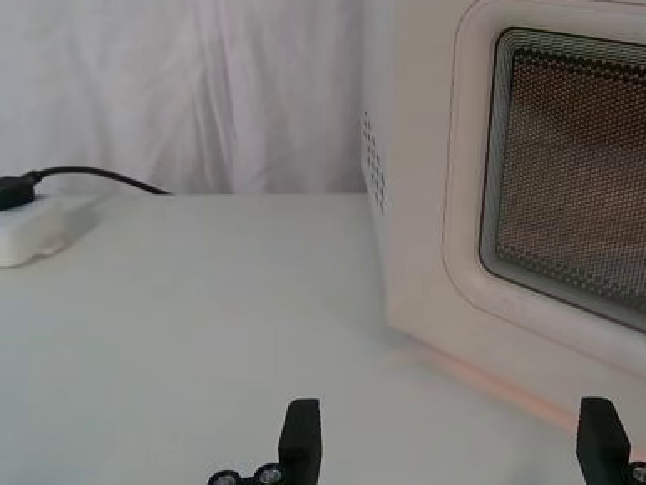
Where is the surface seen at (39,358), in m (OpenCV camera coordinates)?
(-0.160, 0.066, 0.409)

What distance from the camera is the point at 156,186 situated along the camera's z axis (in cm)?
71.0

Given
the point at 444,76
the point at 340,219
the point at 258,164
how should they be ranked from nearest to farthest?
the point at 444,76, the point at 340,219, the point at 258,164

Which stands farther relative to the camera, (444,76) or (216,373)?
(216,373)

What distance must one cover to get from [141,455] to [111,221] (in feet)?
0.976

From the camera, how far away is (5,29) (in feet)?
2.126

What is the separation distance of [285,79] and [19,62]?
0.824 ft

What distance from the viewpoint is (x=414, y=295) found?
1.249 ft

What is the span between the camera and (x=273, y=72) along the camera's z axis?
65.6 cm

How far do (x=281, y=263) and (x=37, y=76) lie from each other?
33.9 cm

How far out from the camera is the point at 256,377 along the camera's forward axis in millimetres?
382

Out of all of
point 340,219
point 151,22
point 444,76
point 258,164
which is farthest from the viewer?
point 258,164

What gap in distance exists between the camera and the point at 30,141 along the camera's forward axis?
69.4 cm

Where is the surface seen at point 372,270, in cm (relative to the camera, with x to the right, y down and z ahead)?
(3.7, 2.0, 49.2)

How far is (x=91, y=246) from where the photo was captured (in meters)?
0.544

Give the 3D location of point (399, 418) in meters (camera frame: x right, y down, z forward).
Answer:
(0.039, 0.090, 0.344)

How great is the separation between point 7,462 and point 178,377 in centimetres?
8.8

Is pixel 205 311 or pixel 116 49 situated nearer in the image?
pixel 205 311

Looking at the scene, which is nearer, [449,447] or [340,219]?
[449,447]

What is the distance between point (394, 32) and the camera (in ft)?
1.062

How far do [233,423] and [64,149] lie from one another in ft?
1.471

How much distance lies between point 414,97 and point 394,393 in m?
0.158

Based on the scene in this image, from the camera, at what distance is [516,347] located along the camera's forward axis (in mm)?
364
